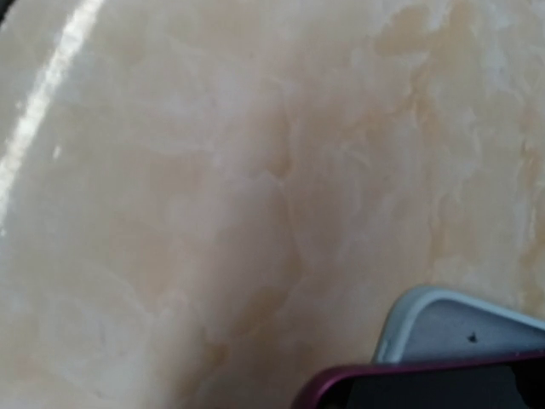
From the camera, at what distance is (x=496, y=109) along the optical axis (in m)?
0.148

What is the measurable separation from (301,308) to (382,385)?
32mm

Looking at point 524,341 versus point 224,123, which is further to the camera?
point 524,341

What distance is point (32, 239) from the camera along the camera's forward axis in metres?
0.101

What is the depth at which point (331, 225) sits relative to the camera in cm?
12.6

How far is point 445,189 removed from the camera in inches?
5.48

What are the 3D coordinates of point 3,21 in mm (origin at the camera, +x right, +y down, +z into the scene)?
(-70, -48, 99)

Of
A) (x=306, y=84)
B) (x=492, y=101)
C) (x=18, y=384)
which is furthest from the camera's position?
(x=492, y=101)

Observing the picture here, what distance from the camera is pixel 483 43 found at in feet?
0.481

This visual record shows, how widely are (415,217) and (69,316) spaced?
10.6 cm

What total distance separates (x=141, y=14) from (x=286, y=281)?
0.277ft

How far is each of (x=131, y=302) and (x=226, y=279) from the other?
26mm

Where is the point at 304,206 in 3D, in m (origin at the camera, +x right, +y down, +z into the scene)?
(0.010, 0.001, 0.124)

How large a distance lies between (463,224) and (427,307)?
31 mm

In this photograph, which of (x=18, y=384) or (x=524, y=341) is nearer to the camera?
(x=18, y=384)

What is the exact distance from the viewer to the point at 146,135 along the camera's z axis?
0.111 meters

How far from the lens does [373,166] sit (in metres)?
0.131

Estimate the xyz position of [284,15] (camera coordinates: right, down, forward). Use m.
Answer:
(0.005, -0.056, 0.123)

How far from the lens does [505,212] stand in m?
0.148

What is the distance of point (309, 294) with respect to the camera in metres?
0.124

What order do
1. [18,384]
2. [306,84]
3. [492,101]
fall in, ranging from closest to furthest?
1. [18,384]
2. [306,84]
3. [492,101]

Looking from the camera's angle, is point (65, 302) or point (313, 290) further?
point (313, 290)

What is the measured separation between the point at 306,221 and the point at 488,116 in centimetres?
8.1
